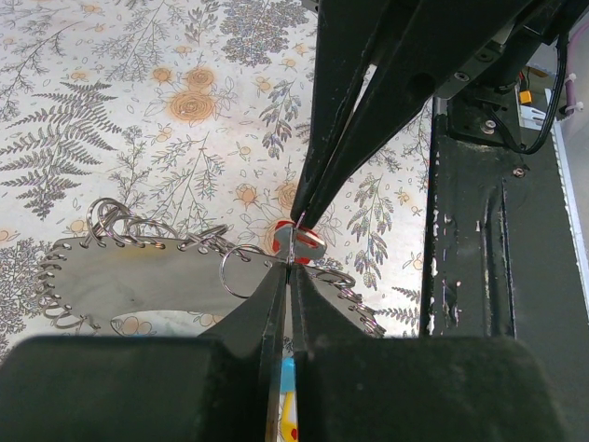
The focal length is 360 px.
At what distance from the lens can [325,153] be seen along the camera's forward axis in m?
0.132

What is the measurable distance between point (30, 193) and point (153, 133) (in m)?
0.109

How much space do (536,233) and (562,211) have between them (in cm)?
4.0

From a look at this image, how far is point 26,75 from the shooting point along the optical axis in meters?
0.355

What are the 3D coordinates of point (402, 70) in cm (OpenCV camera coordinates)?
(3.1, -4.3, 10.3)

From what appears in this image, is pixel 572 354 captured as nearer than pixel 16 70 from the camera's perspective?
Yes

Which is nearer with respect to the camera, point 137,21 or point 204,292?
point 204,292

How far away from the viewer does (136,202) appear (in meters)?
0.292

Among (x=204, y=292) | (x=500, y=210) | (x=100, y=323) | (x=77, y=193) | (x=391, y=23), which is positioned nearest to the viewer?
(x=391, y=23)

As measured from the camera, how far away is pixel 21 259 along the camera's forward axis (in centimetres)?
26.0

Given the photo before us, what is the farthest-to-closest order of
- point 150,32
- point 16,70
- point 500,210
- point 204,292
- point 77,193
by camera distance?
point 150,32 → point 16,70 → point 500,210 → point 77,193 → point 204,292

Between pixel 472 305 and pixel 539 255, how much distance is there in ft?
0.258

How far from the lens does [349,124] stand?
124mm

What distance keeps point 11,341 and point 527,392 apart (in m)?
0.294

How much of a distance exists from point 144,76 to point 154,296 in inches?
10.44

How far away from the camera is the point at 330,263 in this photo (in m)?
0.278

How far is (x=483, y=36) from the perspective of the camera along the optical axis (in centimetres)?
8.8

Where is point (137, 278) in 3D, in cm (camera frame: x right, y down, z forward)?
(-8.0, 2.9, 18.3)

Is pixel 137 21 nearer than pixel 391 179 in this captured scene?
No

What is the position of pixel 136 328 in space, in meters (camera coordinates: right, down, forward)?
(-0.107, 0.073, 0.243)

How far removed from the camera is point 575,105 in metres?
0.387

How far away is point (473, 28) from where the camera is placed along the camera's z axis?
0.087 meters

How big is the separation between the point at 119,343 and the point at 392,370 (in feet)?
0.083
